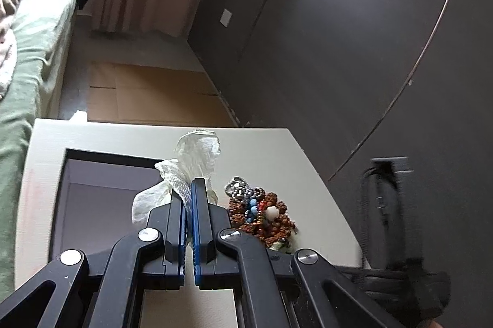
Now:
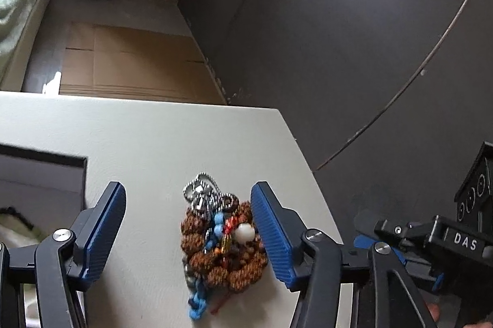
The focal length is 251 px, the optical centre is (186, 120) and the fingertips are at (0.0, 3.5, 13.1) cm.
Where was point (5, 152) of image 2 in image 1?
[104, 160]
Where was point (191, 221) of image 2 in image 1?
[234, 205]
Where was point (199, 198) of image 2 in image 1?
[238, 190]
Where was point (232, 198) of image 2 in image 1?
[260, 190]
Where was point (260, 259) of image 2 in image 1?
[284, 230]
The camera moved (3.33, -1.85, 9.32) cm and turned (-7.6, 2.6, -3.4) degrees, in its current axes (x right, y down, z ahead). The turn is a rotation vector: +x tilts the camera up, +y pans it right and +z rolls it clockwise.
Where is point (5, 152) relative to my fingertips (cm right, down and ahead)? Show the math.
In image 1: (104, 160)
Lens distortion: too large to triangulate
Depth ≈ 13.8 cm
Right of the camera ≈ -12.4 cm
Down from the camera ≈ 2.2 cm
From the fingertips = (right, down, depth) − fingertips = (-12.4, 2.2, 13.8) − (0.0, 3.5, 13.1) = (-12.4, -1.3, 0.7) cm
If I closed now, would that point be between the fingertips? no
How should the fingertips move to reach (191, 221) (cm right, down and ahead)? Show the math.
In image 1: (234, 205)
Lens distortion: small
Without the rotation = (234, 205) rotated by (7.6, -2.6, 3.4) degrees = (217, 171)
Parallax in y = 171 − 221 = -50 px
Pixels from centre = 171 − 120 = 51 px
Depth = (focal length × move down − pixels from centre × move ahead) / parallax = (251 × (-1.85) − 51 × 9.32) / (-50) = (-464.35 − 475.32) / (-50) = -939.67 / (-50) = 18.8 cm
Right of the camera ≈ 0.4 cm
Down from the camera ≈ 8.0 cm
From the fingertips = (right, down, depth) − fingertips = (0.4, 8.0, 18.8) − (0.0, 3.5, 13.1) = (0.4, 4.5, 5.7) cm
If I closed now, would that point be between the fingertips? no
